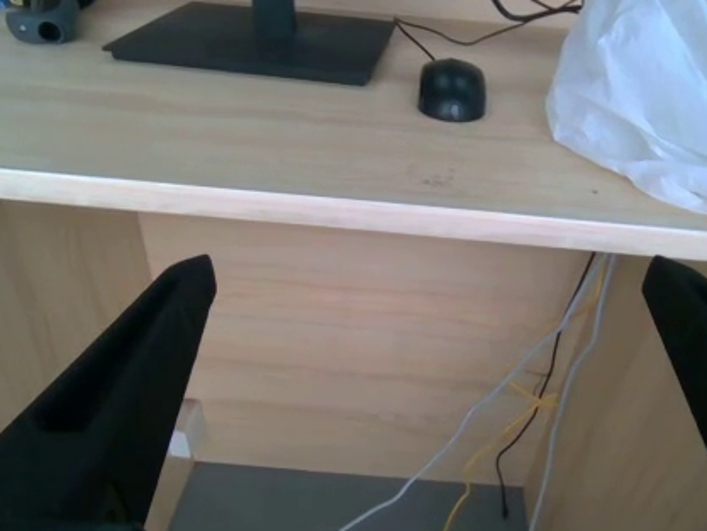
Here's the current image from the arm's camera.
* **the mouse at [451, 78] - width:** 4.8 centimeters
